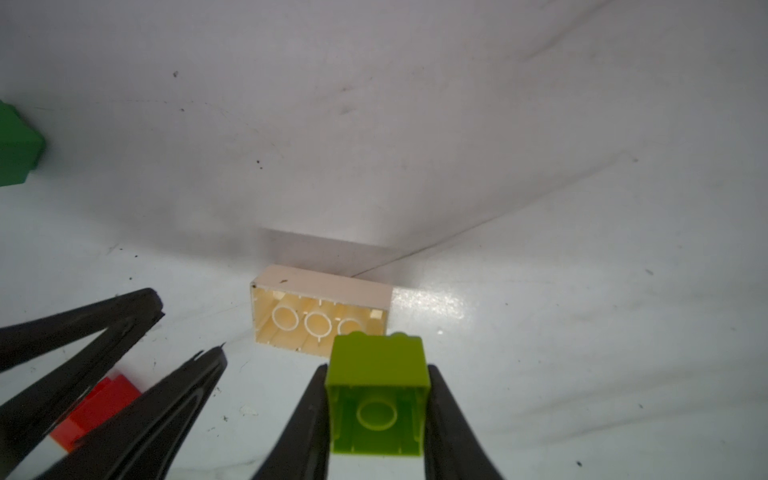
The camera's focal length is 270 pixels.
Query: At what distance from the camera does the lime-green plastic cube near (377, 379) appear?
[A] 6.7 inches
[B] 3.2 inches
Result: B
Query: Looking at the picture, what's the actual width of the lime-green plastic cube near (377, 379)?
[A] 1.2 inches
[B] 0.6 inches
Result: A
